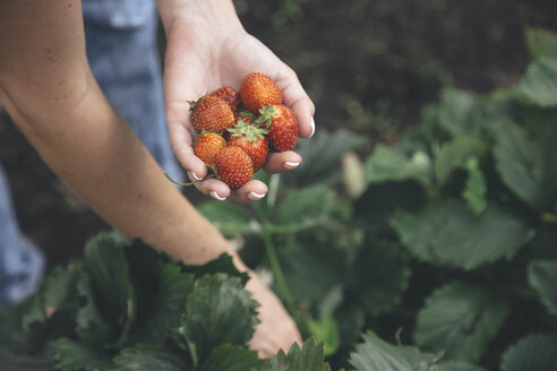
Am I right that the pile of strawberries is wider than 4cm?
Yes
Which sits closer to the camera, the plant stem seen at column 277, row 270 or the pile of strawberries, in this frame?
It looks like the pile of strawberries is nearer.
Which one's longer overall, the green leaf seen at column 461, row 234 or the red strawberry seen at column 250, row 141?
In real life, the green leaf.
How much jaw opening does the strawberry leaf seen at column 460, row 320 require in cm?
7.0cm
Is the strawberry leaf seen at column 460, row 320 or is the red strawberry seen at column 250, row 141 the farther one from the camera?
I think the strawberry leaf.
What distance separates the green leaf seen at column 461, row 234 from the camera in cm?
I'd say 70.8cm.
